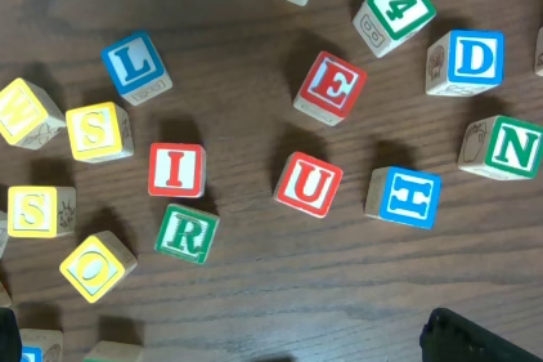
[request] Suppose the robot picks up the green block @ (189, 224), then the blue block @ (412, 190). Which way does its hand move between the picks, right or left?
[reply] Right
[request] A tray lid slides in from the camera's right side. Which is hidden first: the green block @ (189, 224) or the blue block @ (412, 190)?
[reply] The blue block
